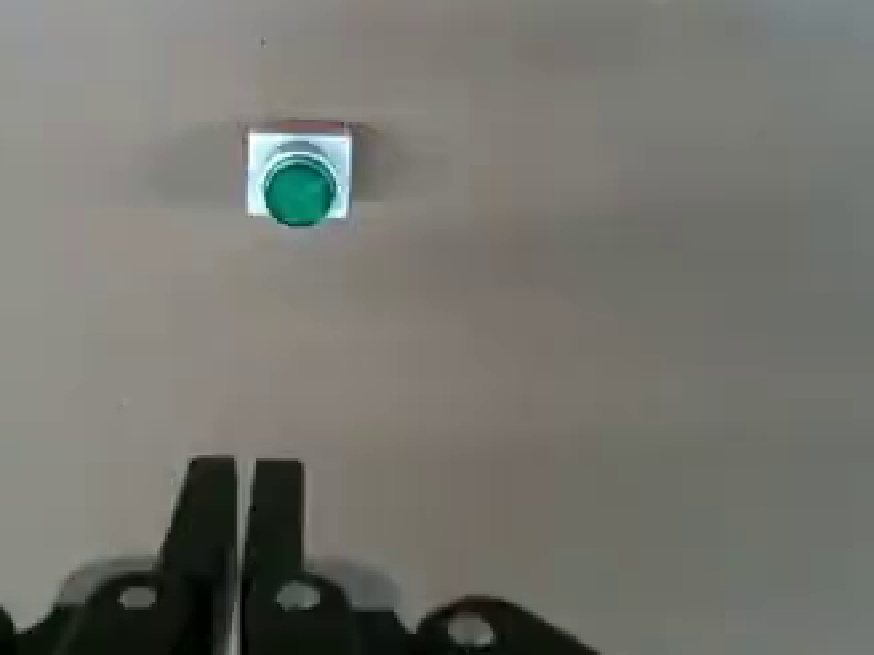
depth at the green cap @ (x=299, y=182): 34.2 centimetres
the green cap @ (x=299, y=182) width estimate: 2.4 centimetres
